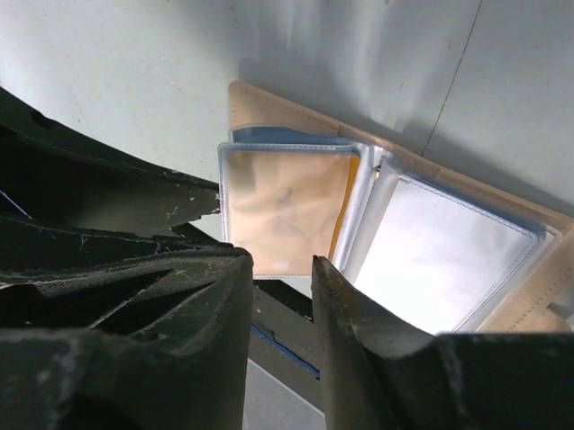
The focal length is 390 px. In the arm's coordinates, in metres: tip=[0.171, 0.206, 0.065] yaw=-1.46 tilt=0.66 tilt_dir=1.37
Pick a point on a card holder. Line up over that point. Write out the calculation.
Card holder: pixel (523, 314)
Going straight down, the gripper lands at: (337, 208)
Gap right in the image ≈ 0.084 m
Gap up in the image ≈ -0.023 m
Image right, in the arm's axes = (cos(yaw), sin(yaw)) = (cos(-1.46), sin(-1.46)) = (0.111, -0.994)
Image up, in the arm's axes = (-sin(yaw), cos(yaw)) = (0.994, 0.111)
Move = gap right · image right + gap up · image up = 0.084 · (0.111, -0.994) + (-0.023) · (0.994, 0.111) = (-0.014, -0.086) m
Target = tip + move = (0.171, 0.206) + (-0.014, -0.086) = (0.157, 0.120) m
Length of the move = √((-0.014)² + (-0.086)²) = 0.087 m
Already lined up (within 0.02 m)? 0.087 ≥ 0.02, so no
